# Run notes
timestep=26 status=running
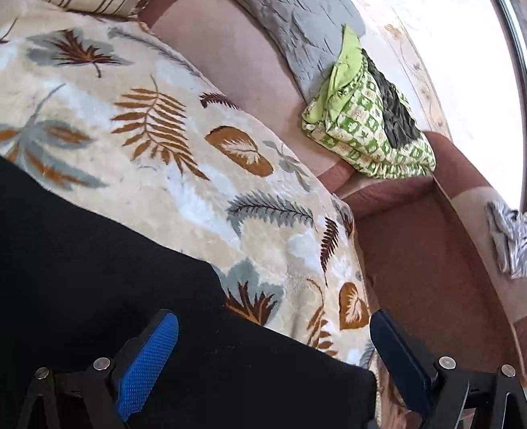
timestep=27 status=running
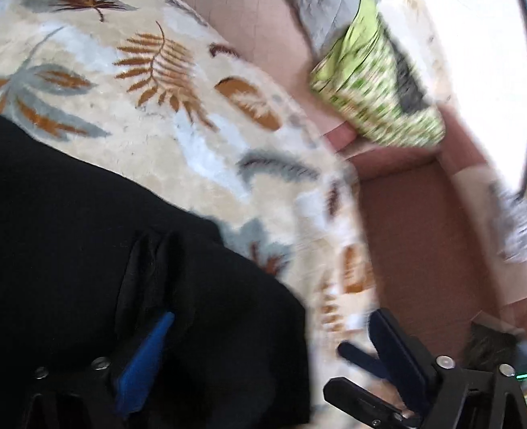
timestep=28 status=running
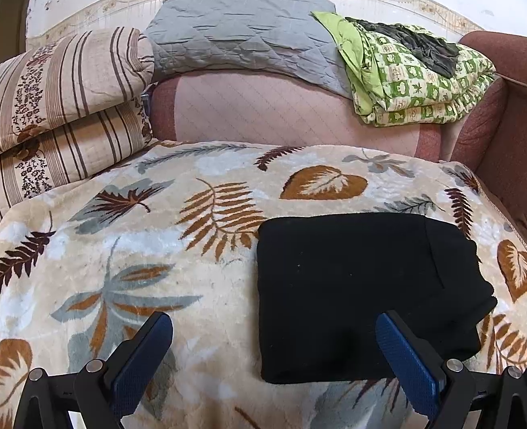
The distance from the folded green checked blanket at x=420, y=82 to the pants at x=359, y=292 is 50 cm.
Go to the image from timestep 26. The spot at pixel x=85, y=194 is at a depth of 15 cm.
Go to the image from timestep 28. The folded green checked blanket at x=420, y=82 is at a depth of 41 cm.
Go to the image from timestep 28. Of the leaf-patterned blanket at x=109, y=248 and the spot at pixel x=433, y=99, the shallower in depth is the leaf-patterned blanket at x=109, y=248.
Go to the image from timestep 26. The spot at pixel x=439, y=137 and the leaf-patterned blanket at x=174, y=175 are 102 cm apart.
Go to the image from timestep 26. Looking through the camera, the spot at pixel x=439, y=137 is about 80 cm away.
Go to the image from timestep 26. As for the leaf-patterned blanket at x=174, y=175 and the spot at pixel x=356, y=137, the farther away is the spot at pixel x=356, y=137.
